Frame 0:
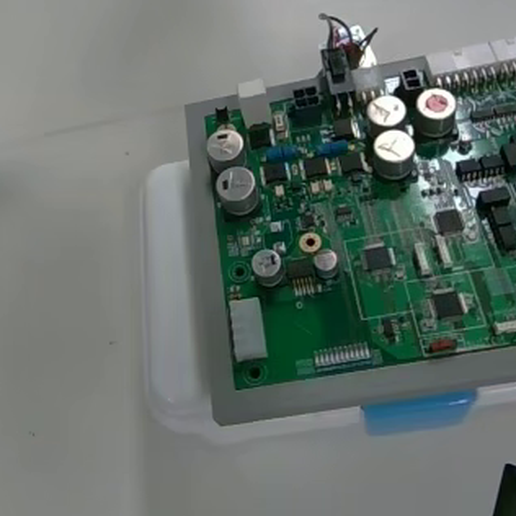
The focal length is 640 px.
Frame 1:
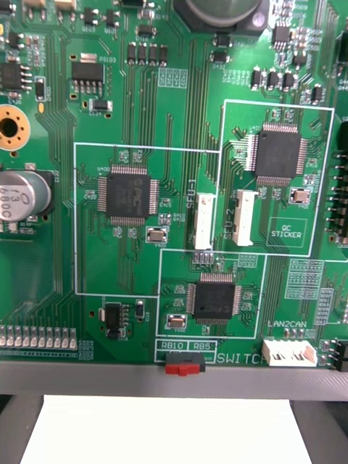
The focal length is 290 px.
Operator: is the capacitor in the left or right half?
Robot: Left
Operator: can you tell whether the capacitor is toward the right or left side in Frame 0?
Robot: Right
